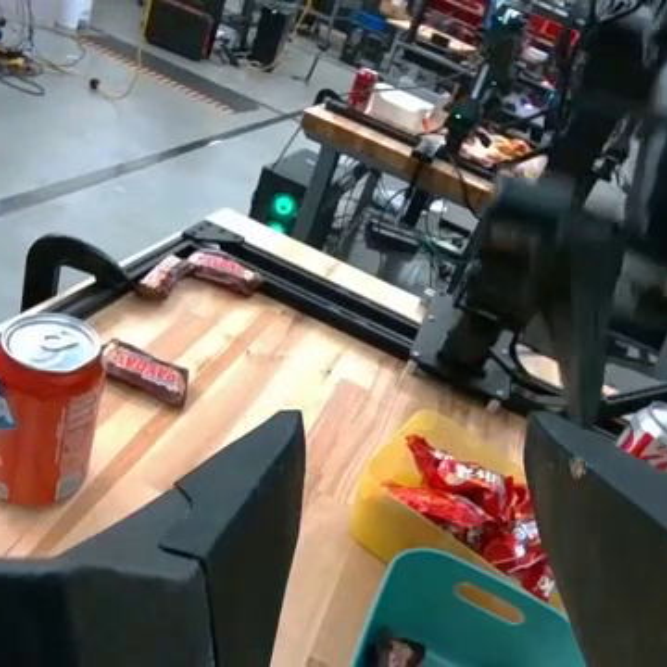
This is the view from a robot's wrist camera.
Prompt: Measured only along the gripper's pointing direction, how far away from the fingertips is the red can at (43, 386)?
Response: ~218 mm.

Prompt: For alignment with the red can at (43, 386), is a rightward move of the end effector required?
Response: No.

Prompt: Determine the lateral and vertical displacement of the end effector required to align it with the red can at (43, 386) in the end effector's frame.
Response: Left: 198 mm, down: 89 mm.

